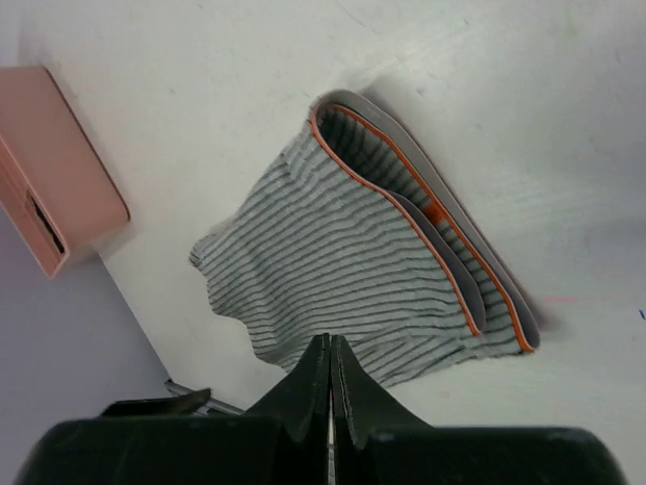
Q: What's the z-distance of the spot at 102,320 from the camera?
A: 76.5 centimeters.
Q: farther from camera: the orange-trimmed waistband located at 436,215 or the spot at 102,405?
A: The spot at 102,405.
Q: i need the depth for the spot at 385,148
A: 20.6 centimeters.
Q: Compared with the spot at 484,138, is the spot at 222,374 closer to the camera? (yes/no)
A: No.
